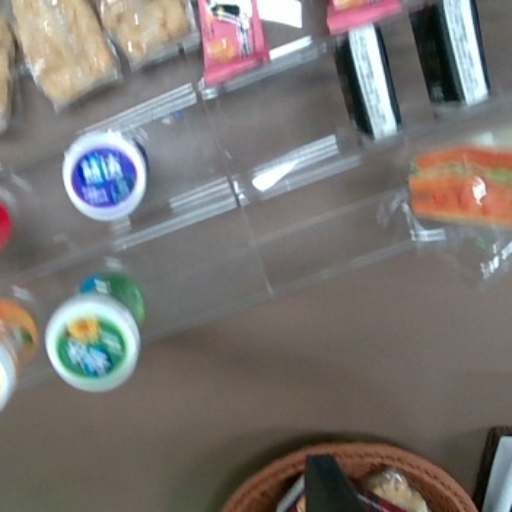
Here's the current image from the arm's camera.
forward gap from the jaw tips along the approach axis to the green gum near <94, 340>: 18.4 cm
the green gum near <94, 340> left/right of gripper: left
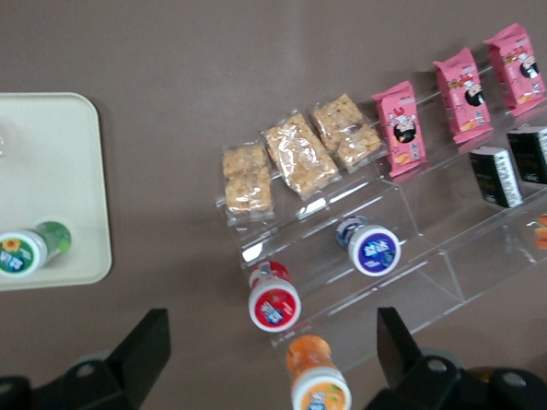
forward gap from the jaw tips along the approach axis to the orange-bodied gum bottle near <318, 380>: 15.7 cm
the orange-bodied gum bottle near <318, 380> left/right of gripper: right
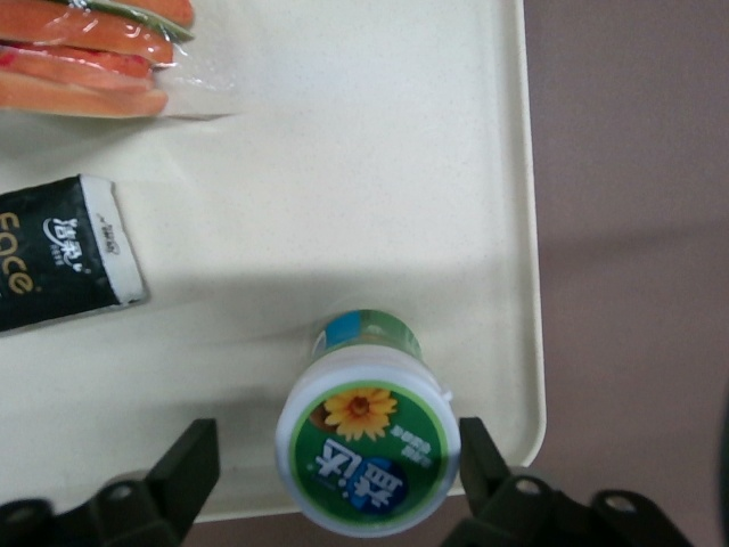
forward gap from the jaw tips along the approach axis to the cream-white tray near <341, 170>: 5.6 cm
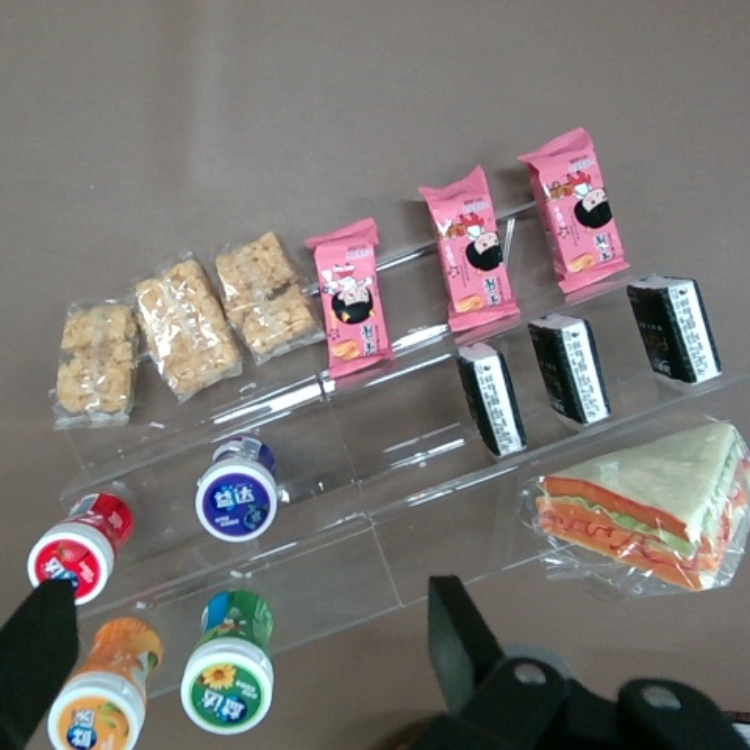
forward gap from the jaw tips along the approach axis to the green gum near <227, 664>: 18.3 cm
